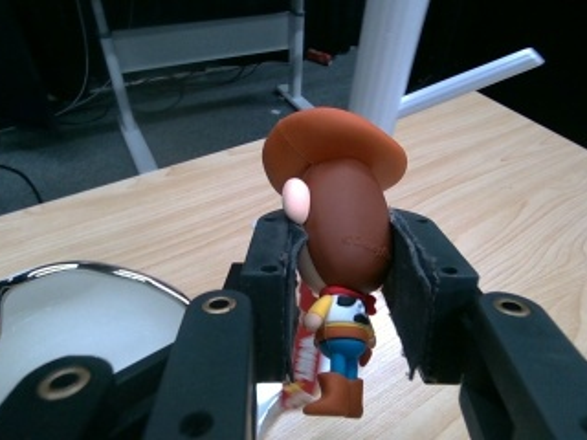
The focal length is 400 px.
### What's the distance to the shiny chrome-rimmed white dish @ (52, 318) from the camera position? Measure in millimetres. No need to be exact. Reply in plain English.
Somewhere near 213 mm.

### Give me the direct distance from the shiny chrome-rimmed white dish @ (52, 318) to point (277, 65). Measure in millimetres. No need to be exact. Reply in plain English.
Around 2183 mm, point to point.

### Distance of point (116, 235) from the lens? Measure in millimetres. No need to be exact. Reply in plain English.
Estimated at 359 mm.

### For my depth test, please say which of point (277, 65) and the cowboy figurine @ (340, 266) is the farther object. Reply in plain English.
point (277, 65)

### Can you see whether point (422, 268) or point (479, 197) is farther from the camera? Reply in plain English.
Point (479, 197), I'd say.

### Could you work out the distance between point (422, 268) and the cowboy figurine @ (340, 266)? Measure in millimetres. No need to be exact. Reply in plain English.
Looks like 19 mm.

### Are the camera and point (395, 411) separated by more than 500 mm? True or false?
False.

